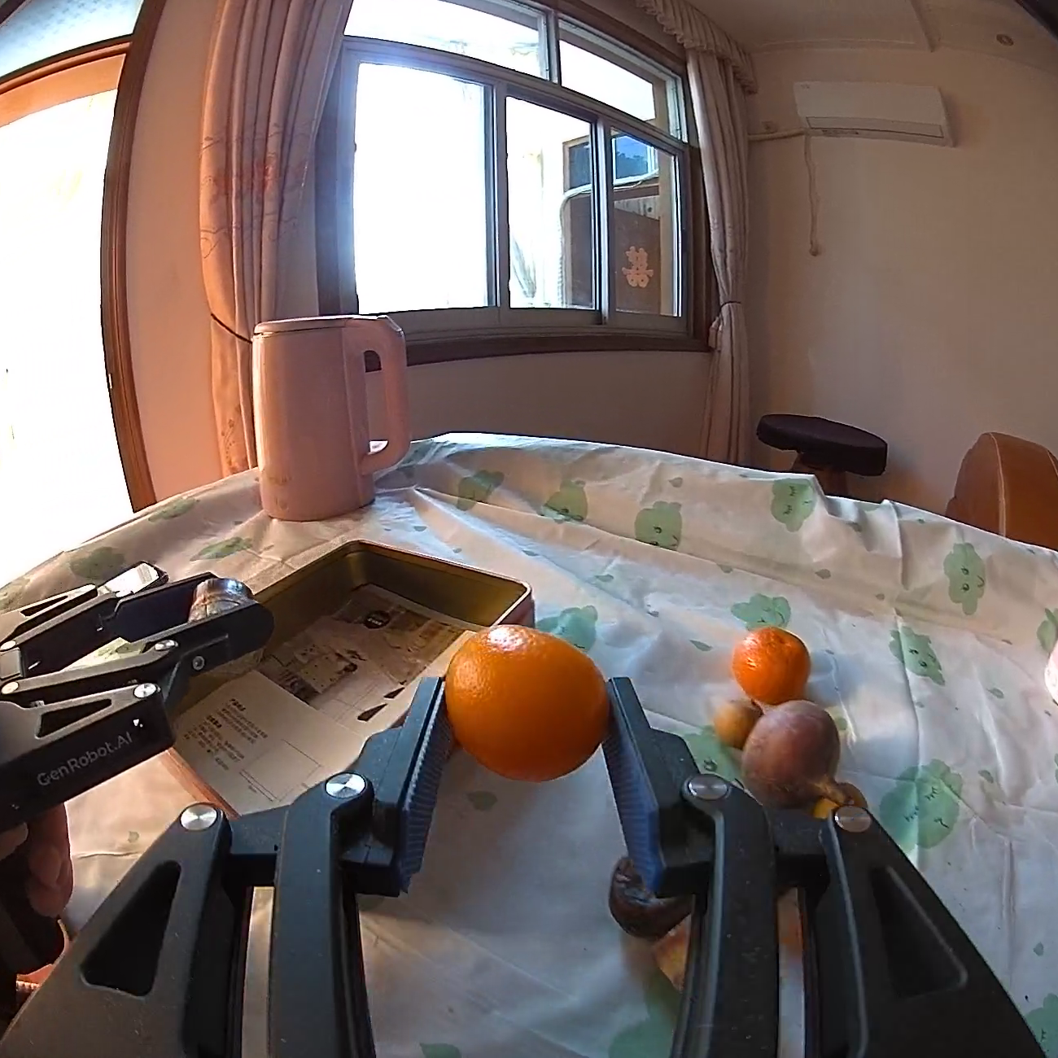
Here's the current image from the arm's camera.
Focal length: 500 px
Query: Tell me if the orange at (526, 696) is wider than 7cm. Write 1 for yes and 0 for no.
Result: 0
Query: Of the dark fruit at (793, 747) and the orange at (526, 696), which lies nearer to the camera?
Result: The orange.
